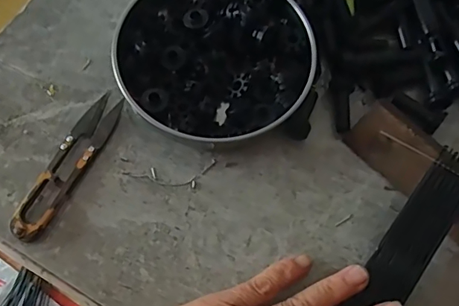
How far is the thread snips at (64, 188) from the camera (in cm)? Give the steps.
Edge pixels: (121, 99), (22, 241)
True size ≈ 11.9 cm
Apparent size = √((121 − 22)² + (241 − 99)²) = 173 px
Focal length ≈ 470 px
Distance = focal length × true size ÷ apparent size = 470 × 11.9 ÷ 173 = 32.3 cm
